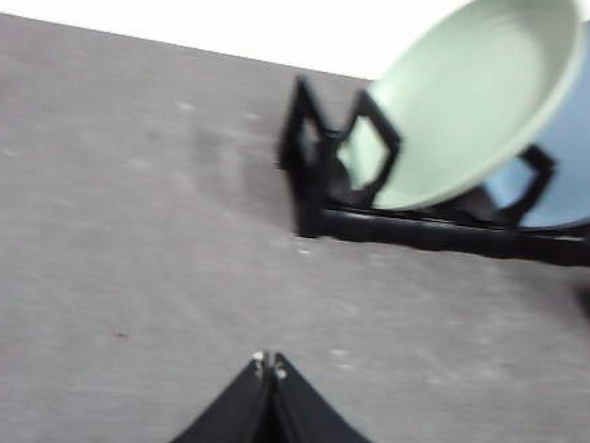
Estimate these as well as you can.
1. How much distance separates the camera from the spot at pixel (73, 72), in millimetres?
From the lens, the spot at pixel (73, 72) is about 579 mm away.
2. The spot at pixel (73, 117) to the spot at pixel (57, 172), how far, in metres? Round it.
The distance from the spot at pixel (73, 117) to the spot at pixel (57, 172) is 0.10 m.
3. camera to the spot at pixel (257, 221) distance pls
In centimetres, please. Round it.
The depth of the spot at pixel (257, 221) is 43 cm.
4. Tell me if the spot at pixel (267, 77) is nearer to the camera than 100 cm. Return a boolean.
True
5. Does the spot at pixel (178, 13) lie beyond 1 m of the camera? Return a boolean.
False
